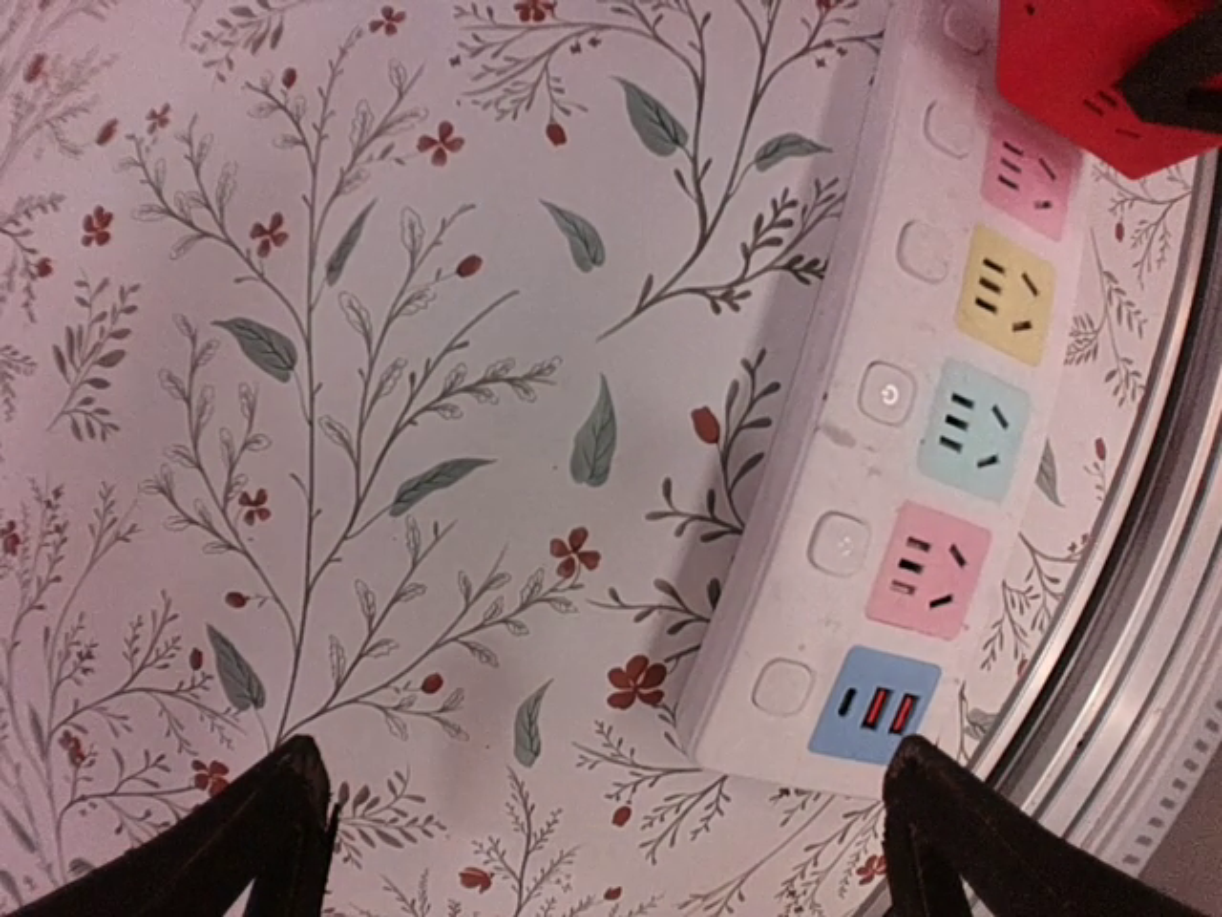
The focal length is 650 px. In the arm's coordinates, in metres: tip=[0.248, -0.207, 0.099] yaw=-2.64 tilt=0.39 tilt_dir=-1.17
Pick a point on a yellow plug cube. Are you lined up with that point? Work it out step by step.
Yellow plug cube: pixel (1003, 314)
Spot straight below the gripper: (592, 608)
Offset right in the picture ≈ 0.117 m
Offset up in the picture ≈ 0.089 m
Picture right, in the arm's axes = (cos(yaw), sin(yaw)) = (cos(-2.64), sin(-2.64)) = (-0.877, -0.481)
Picture up, in the arm's axes = (-sin(yaw), cos(yaw)) = (0.481, -0.877)
Move = offset right × picture right + offset up × picture up = 0.117 × (-0.877, -0.481) + 0.089 × (0.481, -0.877) = (-0.060, -0.134) m
Target = tip + move = (0.248, -0.207) + (-0.060, -0.134) = (0.188, -0.341) m
Length of the move = √((-0.060)² + (-0.134)²) = 0.147 m
Lined up (within 0.02 m)? 0.147 ≥ 0.02, so no
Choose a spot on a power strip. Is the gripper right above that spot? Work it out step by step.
Power strip: pixel (898, 486)
Spot straight below the gripper: (592, 608)
Offset right in the picture ≈ 0.080 m
Offset up in the picture ≈ 0.040 m
Picture right, in the arm's axes = (cos(yaw), sin(yaw)) = (cos(-2.64), sin(-2.64)) = (-0.877, -0.481)
Picture up, in the arm's axes = (-sin(yaw), cos(yaw)) = (0.481, -0.877)
Move = offset right × picture right + offset up × picture up = 0.080 × (-0.877, -0.481) + 0.040 × (0.481, -0.877) = (-0.051, -0.074) m
Target = tip + move = (0.248, -0.207) + (-0.051, -0.074) = (0.197, -0.281) m
Length of the move = √((-0.051)² + (-0.074)²) = 0.090 m
Lined up (within 0.02 m)? 0.090 ≥ 0.02, so no
